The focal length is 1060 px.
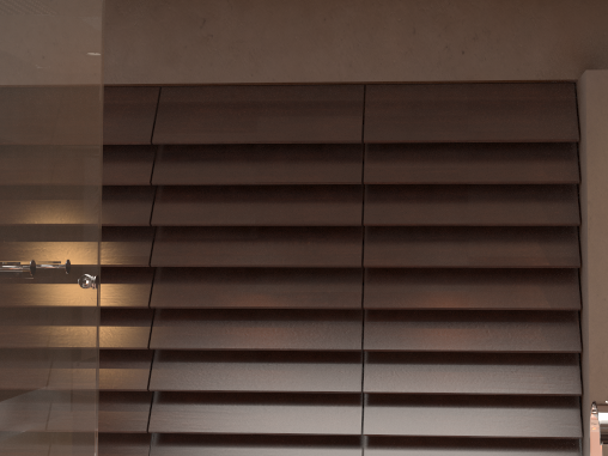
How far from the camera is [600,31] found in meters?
4.78

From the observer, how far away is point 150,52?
5.04 metres

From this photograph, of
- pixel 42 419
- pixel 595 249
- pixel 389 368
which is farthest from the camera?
pixel 389 368

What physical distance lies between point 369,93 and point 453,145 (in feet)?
1.53

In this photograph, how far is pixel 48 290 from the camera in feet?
9.71

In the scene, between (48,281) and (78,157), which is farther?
(78,157)

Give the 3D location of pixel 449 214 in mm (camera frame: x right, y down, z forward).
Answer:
(661, -60, 4794)

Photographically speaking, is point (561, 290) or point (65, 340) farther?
point (561, 290)

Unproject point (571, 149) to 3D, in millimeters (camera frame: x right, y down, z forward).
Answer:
(1226, -362, 4798)

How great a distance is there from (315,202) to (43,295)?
7.01ft

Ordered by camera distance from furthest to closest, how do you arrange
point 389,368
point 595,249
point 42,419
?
1. point 389,368
2. point 595,249
3. point 42,419

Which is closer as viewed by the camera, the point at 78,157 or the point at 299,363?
the point at 78,157

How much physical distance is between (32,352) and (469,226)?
8.24 feet

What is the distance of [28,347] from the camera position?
9.25 ft

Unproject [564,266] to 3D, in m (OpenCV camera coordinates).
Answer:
(1.17, 0.17, 4.71)

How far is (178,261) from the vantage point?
194 inches

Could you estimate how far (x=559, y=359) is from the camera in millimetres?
4775

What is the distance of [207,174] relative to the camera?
4.94 metres

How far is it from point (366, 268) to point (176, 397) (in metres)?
1.07

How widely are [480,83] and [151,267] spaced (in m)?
1.77

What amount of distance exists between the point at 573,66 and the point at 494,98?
388 millimetres

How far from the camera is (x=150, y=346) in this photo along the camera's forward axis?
493 centimetres

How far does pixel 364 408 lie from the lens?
4857 millimetres
